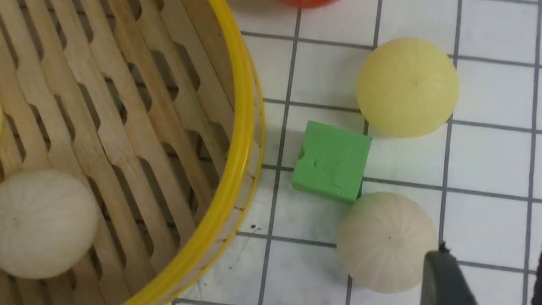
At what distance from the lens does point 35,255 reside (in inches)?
8.65

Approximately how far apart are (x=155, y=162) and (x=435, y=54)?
0.154 m

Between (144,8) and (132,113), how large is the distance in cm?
5.9

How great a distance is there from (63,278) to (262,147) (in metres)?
0.121

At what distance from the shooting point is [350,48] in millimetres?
286

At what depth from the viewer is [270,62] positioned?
0.950ft

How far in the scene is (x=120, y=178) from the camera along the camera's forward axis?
0.261 metres

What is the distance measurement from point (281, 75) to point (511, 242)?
0.158 meters

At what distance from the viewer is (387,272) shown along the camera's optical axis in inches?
8.93

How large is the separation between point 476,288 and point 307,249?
0.305 feet

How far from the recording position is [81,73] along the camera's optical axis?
271 millimetres

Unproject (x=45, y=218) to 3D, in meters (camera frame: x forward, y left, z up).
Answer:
(0.220, 0.098, -0.029)

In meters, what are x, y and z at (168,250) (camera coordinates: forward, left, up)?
(0.247, 0.051, -0.049)

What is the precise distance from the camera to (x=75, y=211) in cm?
22.9

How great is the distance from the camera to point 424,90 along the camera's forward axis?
9.48 inches

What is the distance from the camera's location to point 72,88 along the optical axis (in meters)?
0.270

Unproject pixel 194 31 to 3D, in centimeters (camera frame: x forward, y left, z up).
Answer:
(26.9, 4.1, 6.5)

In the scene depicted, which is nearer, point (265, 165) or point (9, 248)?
point (9, 248)

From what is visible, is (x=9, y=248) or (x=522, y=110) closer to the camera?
(x=9, y=248)

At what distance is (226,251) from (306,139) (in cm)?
7.9

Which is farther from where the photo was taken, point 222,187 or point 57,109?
point 57,109
